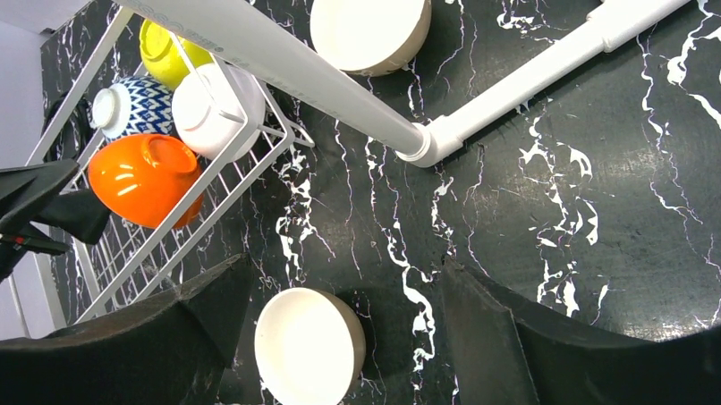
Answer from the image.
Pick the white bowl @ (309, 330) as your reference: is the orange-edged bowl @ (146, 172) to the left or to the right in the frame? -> left
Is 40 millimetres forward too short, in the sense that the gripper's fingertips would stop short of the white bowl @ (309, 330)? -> yep
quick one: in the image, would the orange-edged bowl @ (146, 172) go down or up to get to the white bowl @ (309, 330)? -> down
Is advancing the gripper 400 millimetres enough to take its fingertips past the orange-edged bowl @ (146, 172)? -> yep
